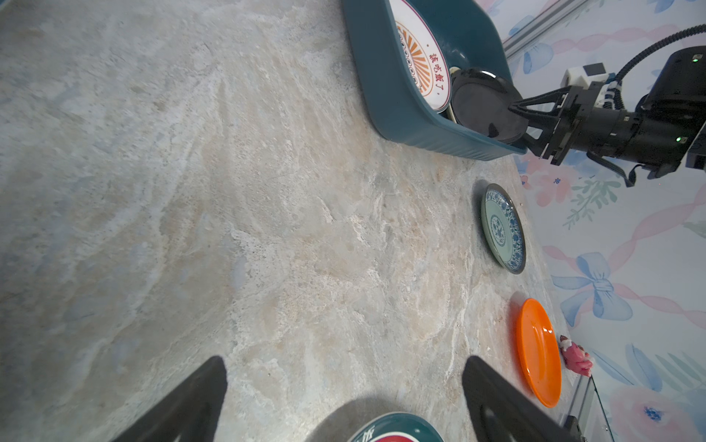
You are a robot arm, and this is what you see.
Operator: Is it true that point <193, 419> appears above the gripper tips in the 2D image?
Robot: No
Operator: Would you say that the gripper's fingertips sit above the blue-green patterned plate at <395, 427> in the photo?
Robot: Yes
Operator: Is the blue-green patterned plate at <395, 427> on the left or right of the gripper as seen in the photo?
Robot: Right
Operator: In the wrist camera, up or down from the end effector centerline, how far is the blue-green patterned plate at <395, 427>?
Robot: 136 mm down
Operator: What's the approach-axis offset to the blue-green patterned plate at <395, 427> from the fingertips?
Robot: 45 mm
